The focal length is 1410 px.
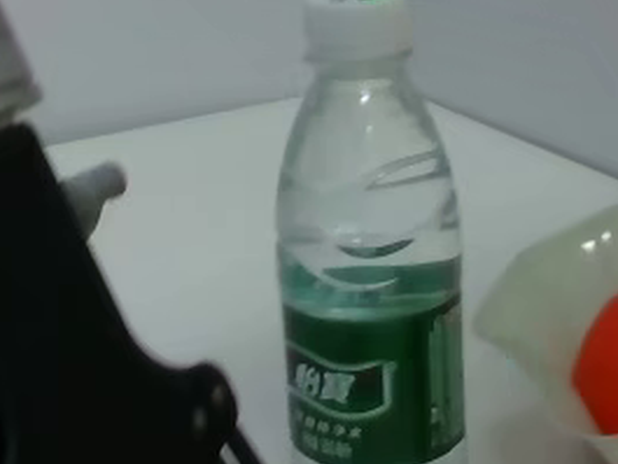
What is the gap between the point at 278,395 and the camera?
1.885ft

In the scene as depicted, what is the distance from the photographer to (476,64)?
2.952ft

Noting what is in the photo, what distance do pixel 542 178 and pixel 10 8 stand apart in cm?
35.4

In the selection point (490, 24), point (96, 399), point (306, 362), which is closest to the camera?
point (96, 399)

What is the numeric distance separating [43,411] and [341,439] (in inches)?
7.09

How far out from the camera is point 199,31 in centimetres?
95.4

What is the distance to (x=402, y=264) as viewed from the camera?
1.429 feet

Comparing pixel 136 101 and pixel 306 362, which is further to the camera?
pixel 136 101

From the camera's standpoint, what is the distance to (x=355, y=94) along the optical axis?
1.399ft

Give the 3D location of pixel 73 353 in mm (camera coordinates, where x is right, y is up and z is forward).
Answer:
(-49, -25, 296)

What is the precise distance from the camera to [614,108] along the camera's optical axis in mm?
781

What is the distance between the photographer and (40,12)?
90.4cm

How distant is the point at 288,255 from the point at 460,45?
19.46 inches

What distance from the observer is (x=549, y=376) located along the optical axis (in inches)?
19.15

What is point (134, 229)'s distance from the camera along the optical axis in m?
0.763

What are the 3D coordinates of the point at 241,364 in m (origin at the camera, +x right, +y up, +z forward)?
(-0.029, -0.057, 0.601)

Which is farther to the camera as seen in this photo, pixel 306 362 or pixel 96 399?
pixel 306 362

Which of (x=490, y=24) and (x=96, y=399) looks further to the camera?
(x=490, y=24)

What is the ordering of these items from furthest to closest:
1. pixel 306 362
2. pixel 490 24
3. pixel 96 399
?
pixel 490 24
pixel 306 362
pixel 96 399

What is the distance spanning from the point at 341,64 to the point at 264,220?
0.346 meters

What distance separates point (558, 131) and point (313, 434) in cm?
42.0

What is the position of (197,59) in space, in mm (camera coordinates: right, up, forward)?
(-76, 118, 960)

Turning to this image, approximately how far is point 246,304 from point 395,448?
217mm
